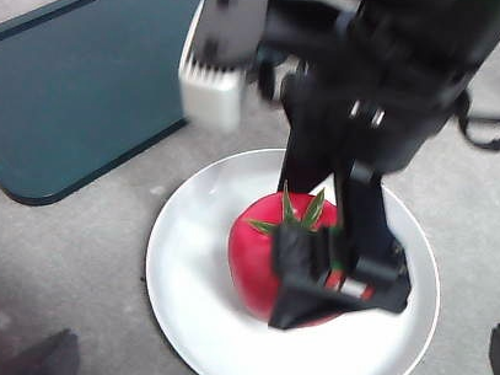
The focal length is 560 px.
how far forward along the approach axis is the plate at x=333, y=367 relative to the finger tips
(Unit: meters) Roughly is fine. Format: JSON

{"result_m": 0.17}

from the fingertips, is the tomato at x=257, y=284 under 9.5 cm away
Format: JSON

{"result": false}

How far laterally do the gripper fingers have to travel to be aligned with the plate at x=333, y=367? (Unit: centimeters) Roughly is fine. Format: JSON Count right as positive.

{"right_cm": 3}

